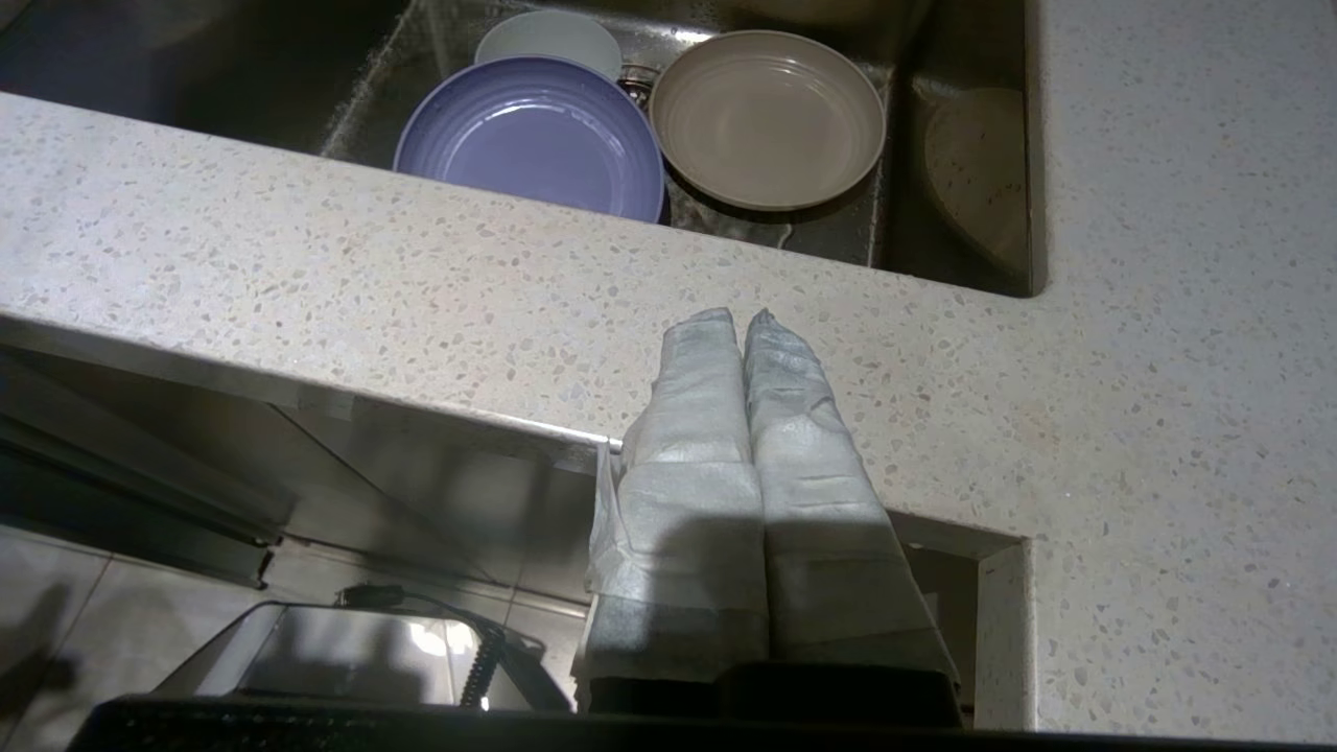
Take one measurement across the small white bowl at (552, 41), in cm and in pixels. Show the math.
True span ~ 11.8 cm
Endpoints: (487, 33), (619, 50)
Span in the image = sqrt((619 - 487)**2 + (50 - 33)**2) = 133 px
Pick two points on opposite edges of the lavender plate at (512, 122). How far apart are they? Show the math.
True span ~ 17.6 cm
Endpoints: (420, 104), (658, 151)
Span in the image = sqrt((658 - 420)**2 + (151 - 104)**2) = 243 px
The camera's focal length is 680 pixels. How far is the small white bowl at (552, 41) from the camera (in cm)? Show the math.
Depth = focal length * true span / span in the image = 680 * 11.8 / 133 = 60.3 cm
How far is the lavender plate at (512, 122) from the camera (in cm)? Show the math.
Depth = focal length * true span / span in the image = 680 * 17.6 / 243 = 49.3 cm
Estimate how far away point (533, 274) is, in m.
0.267
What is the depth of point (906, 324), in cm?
26.4
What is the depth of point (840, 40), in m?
0.609
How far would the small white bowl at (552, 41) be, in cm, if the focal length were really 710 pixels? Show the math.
Depth = focal length * true span / span in the image = 710 * 11.8 / 133 = 63.0 cm
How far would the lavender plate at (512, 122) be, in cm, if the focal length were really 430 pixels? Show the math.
Depth = focal length * true span / span in the image = 430 * 17.6 / 243 = 31.1 cm
